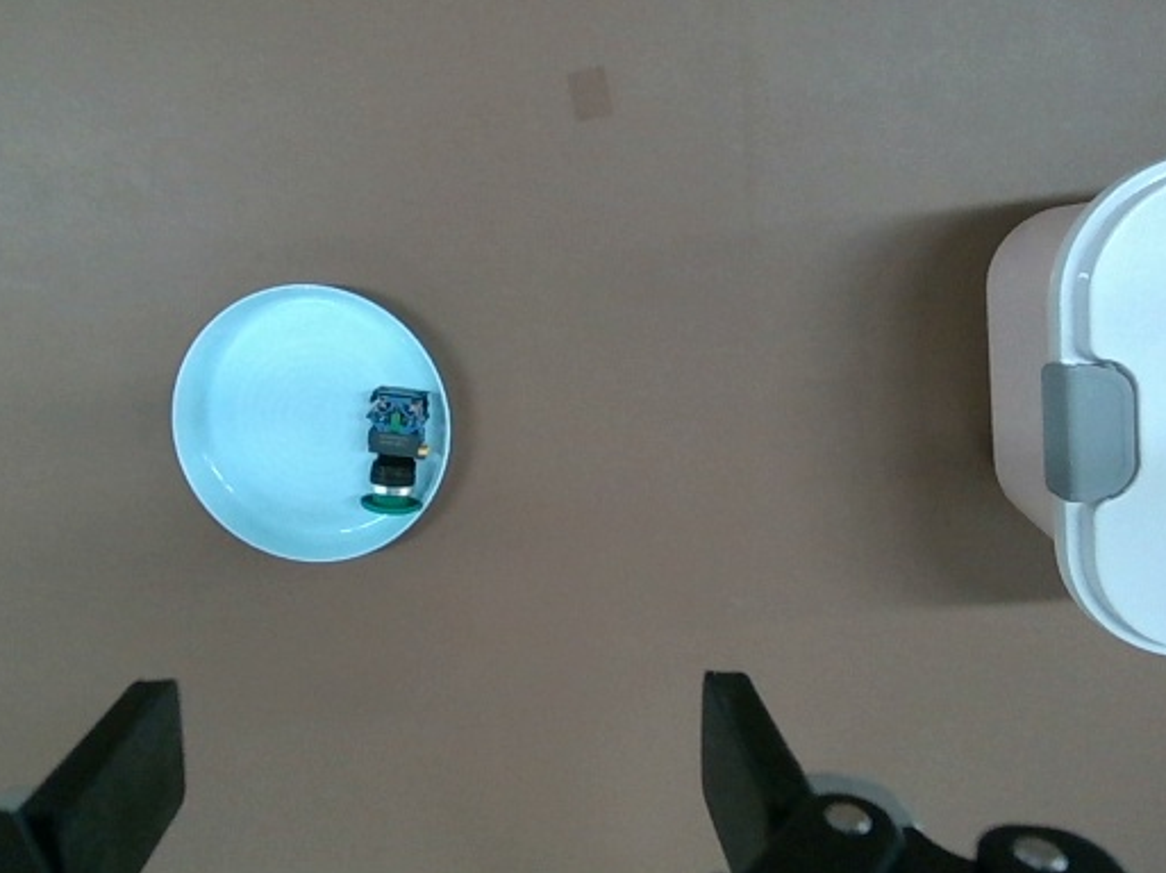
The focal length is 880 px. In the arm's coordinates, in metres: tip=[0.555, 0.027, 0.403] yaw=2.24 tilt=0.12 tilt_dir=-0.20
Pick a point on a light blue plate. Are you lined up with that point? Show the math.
Light blue plate: pixel (280, 376)
Where the gripper would land: (546, 347)
Offset right in the image: about -0.177 m
Offset up in the image: about -0.017 m
Image right, in the arm's axes = (cos(yaw), sin(yaw)) = (cos(2.24), sin(2.24)) = (-0.620, 0.784)
Image up, in the arm's axes = (-sin(yaw), cos(yaw)) = (-0.784, -0.620)
Move = offset right * image right + offset up * image up = -0.177 * (-0.620, 0.784) + (-0.017) * (-0.784, -0.620) = (0.123, -0.128) m
Goal = tip + move = (0.555, 0.027) + (0.123, -0.128) = (0.678, -0.101) m
Length of the move = sqrt(0.123^2 + (-0.128)^2) = 0.178 m
Lined up (within 0.02 m)? 0.178 >= 0.02, so no
